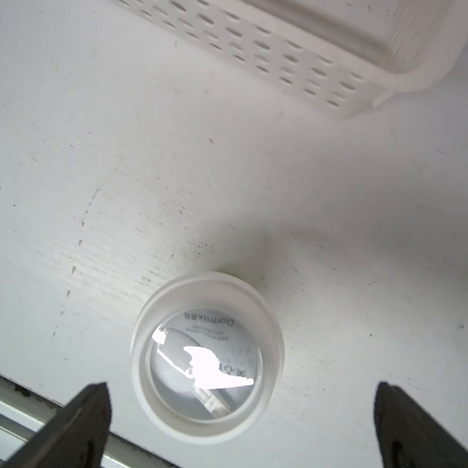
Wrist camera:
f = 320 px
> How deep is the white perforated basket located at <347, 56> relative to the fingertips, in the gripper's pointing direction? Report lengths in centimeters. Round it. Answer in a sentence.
For the fingertips to be even with the white perforated basket located at <347, 56>, the arm must advance 7 cm.
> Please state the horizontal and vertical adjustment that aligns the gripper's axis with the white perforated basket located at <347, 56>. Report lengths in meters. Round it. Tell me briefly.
Shift 0.04 m right and 0.09 m up.
